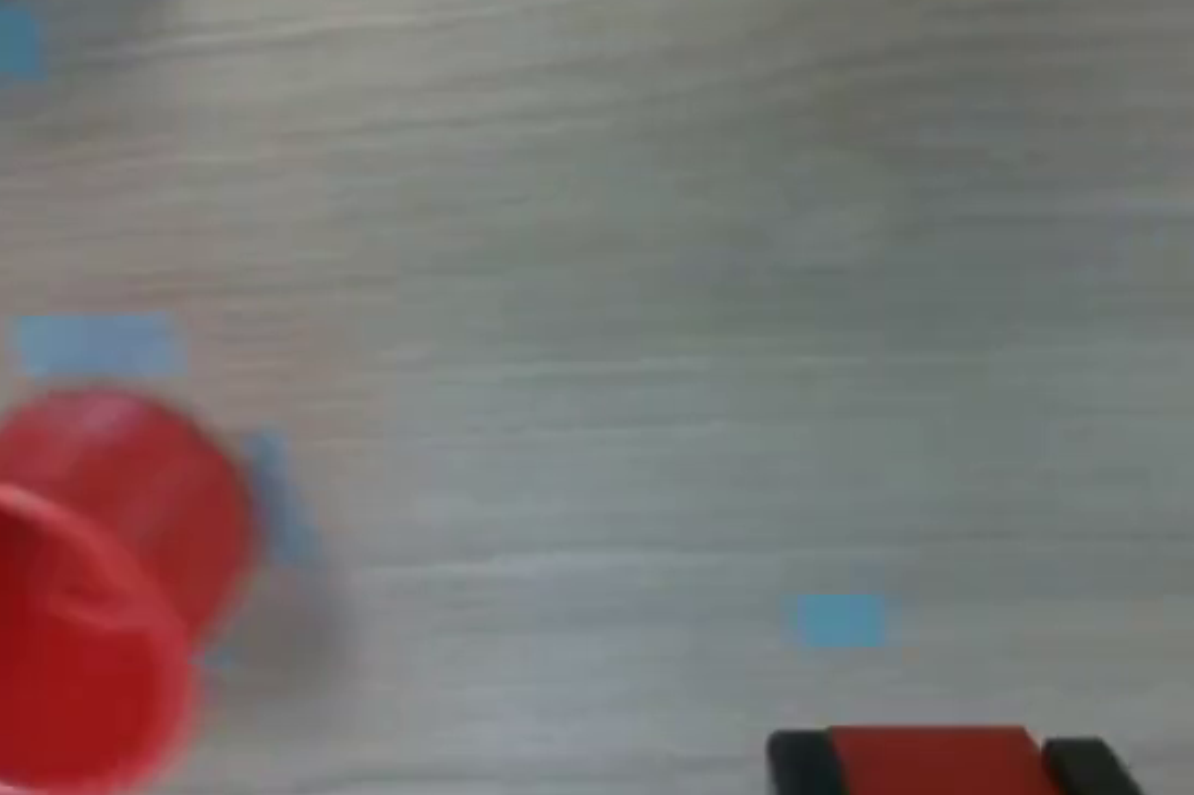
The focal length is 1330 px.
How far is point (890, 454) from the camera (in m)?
0.370
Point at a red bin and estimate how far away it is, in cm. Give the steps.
Location: (116, 519)
Edge pixels: (117, 388), (117, 793)
Span in pixels = 793 − 388 = 405 px
True span ≈ 10.7 cm
Distance = focal length × true span ÷ span in pixels = 1330 × 10.7 ÷ 405 = 35.1 cm
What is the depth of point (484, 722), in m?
0.413
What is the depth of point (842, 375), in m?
0.362
